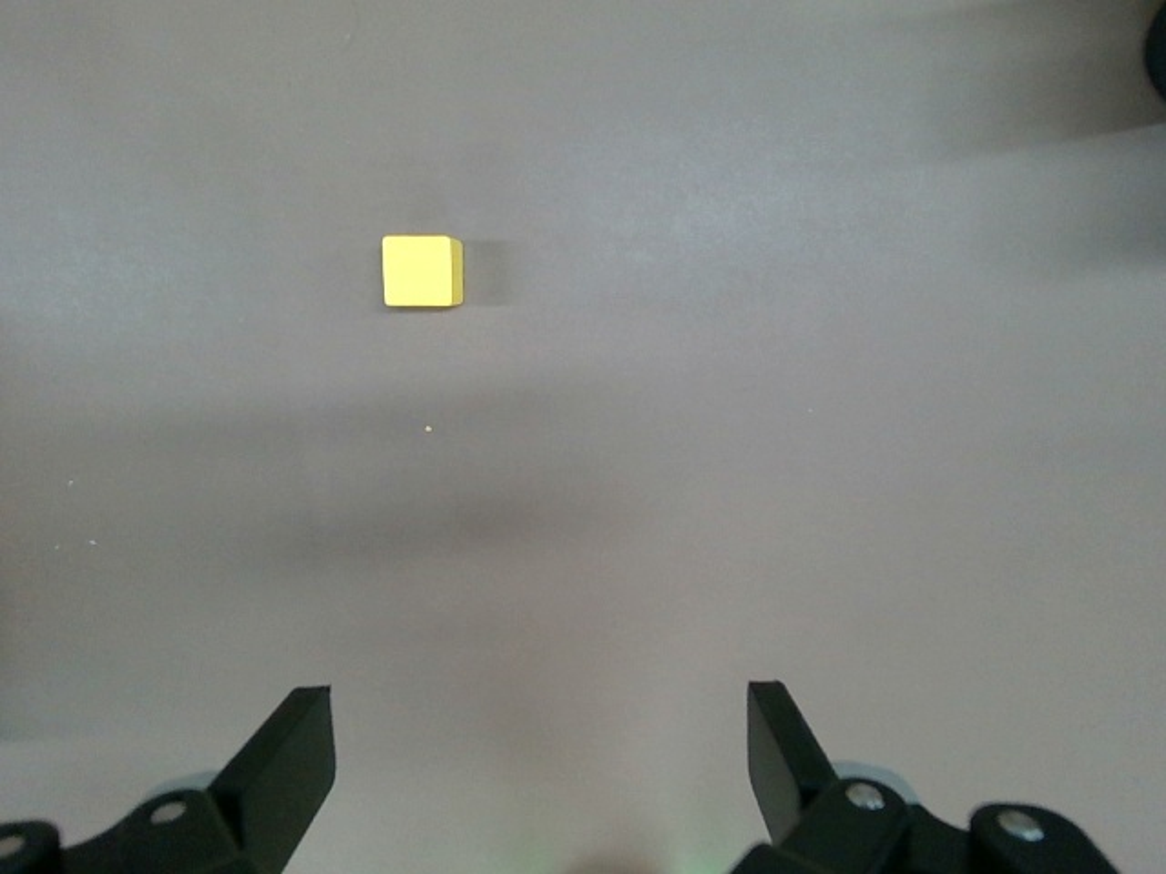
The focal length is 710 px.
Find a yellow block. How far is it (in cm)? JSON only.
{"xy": [423, 264], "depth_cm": 50.4}
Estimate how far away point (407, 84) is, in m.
0.529
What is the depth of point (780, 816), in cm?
13.2
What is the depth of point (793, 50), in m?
0.520
